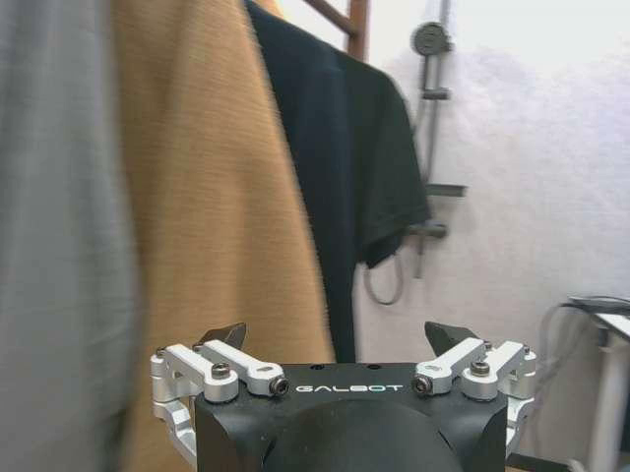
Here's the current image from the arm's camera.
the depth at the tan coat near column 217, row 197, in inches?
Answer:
Roughly 8.5 in
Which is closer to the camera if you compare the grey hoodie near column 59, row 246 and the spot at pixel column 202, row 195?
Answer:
The grey hoodie near column 59, row 246
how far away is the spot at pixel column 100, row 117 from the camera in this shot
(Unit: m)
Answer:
Roughly 0.175 m
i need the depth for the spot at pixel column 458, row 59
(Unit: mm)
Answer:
Roughly 1507 mm
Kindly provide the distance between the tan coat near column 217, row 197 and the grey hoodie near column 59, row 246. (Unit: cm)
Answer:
Roughly 7.9 cm
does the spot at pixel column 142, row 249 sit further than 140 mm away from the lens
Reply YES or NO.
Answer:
YES
